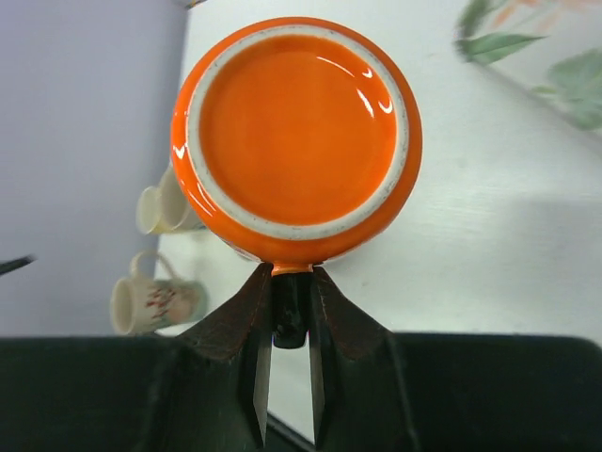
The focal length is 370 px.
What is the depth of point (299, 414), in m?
0.502
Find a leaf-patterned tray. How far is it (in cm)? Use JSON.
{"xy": [542, 42], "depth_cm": 33.5}
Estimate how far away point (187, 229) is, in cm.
51.1
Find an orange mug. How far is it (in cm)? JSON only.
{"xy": [297, 132], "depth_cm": 12.2}
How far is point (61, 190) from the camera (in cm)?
70.0
